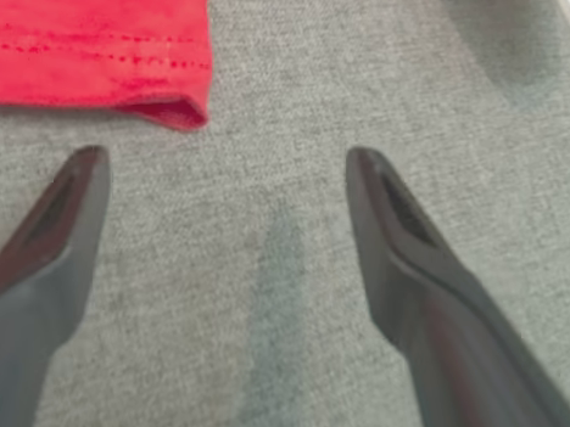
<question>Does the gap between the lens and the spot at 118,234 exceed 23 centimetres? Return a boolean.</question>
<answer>False</answer>
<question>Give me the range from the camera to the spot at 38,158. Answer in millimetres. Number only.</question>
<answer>100</answer>
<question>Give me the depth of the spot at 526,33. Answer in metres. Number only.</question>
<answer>0.179</answer>
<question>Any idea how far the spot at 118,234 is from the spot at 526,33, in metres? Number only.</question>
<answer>0.137</answer>
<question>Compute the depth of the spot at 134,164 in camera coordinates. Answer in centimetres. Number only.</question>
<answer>10.9</answer>
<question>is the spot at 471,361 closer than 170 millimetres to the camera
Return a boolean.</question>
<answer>True</answer>
